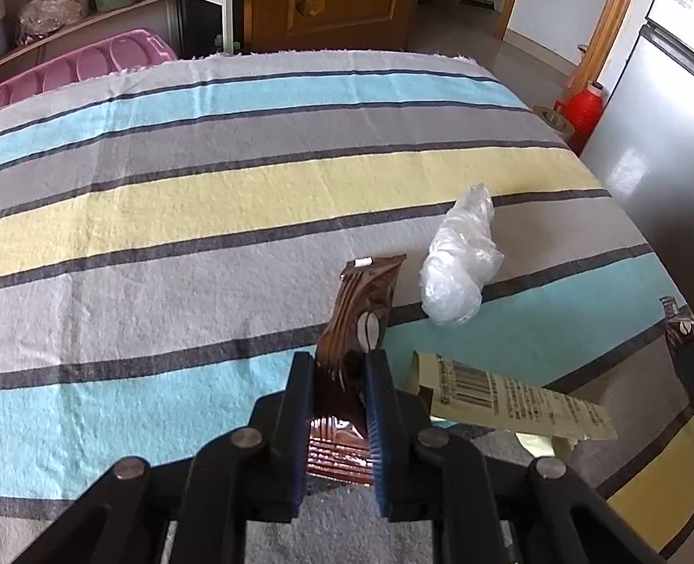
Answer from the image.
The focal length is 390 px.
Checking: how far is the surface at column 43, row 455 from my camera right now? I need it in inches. Depth: 3.7 in.
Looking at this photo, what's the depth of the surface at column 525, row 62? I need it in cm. Around 183.8 cm.
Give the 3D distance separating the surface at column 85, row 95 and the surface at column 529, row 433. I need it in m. Somewhere around 0.341 m.
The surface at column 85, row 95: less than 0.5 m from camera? Yep.
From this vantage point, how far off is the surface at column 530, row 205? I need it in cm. 20.3 cm or so.
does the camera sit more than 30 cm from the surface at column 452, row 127 Nope.
